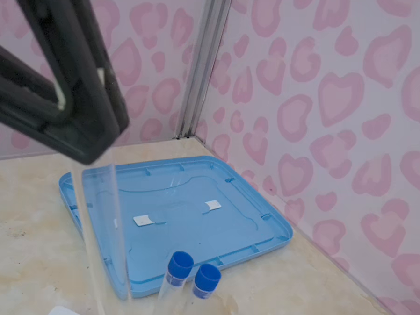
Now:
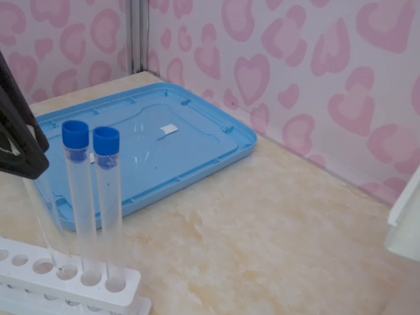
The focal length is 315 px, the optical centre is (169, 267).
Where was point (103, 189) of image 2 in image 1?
[190, 310]
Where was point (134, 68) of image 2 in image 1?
[183, 131]
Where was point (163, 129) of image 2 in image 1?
[208, 204]
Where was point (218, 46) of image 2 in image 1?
[268, 138]
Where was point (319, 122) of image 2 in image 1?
[350, 231]
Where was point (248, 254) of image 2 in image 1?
out of view
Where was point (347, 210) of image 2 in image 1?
out of view
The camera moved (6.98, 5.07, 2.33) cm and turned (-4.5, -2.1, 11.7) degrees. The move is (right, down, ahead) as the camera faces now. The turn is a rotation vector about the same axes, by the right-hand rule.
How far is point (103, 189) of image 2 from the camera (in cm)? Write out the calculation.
Match in image 1: (190, 310)
Lens distortion: small, but non-square pixels can throw off triangulation
Depth ≈ 20.0 cm
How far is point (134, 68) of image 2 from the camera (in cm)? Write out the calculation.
Match in image 1: (183, 131)
Lens distortion: small, but non-square pixels can throw off triangulation
Depth ≈ 70.6 cm
